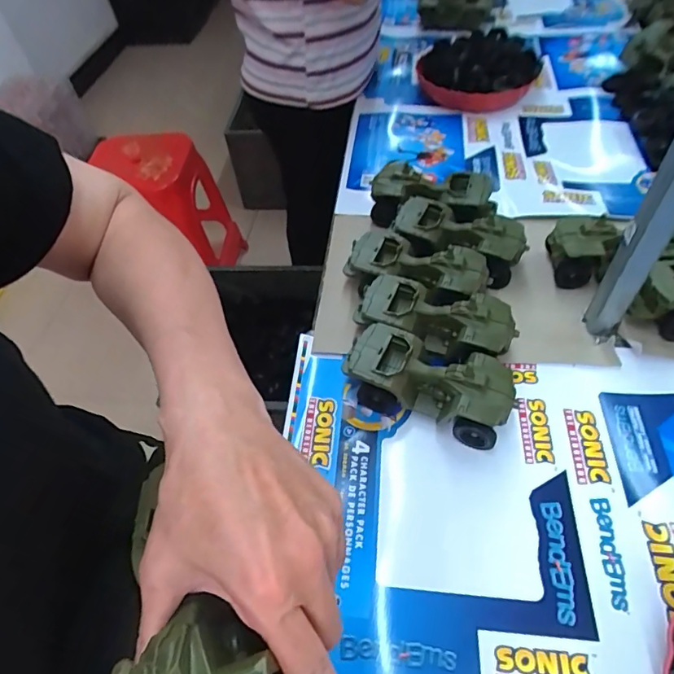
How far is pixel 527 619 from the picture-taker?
1.406 ft

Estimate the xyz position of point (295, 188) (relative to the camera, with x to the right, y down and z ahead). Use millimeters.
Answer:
(-124, -448, 1452)

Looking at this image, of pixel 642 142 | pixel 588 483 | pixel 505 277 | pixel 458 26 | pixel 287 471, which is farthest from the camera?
pixel 458 26

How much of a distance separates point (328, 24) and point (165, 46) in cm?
189.2

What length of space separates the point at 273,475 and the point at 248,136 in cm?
160.0

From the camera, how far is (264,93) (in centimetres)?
97.7

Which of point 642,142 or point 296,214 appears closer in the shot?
point 642,142

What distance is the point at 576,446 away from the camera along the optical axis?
1.705 ft

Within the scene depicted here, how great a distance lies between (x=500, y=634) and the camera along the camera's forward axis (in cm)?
42.2

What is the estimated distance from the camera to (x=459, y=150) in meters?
0.892

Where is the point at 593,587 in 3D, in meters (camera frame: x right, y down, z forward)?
(0.234, 0.229, 0.441)

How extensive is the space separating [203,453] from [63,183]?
0.575ft

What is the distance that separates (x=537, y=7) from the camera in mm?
1303

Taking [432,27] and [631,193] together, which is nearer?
[631,193]

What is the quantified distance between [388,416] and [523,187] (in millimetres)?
486

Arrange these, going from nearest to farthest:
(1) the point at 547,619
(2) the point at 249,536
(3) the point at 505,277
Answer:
1. (2) the point at 249,536
2. (1) the point at 547,619
3. (3) the point at 505,277

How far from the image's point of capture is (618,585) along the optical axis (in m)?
0.439

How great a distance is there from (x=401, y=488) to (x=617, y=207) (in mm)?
578

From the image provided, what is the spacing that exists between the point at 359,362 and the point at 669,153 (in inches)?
13.90

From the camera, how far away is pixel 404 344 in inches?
21.74

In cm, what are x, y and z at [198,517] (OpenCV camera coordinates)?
(-5.8, 7.5, 20.0)

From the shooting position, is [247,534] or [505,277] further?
[505,277]

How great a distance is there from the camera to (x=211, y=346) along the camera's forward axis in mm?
257
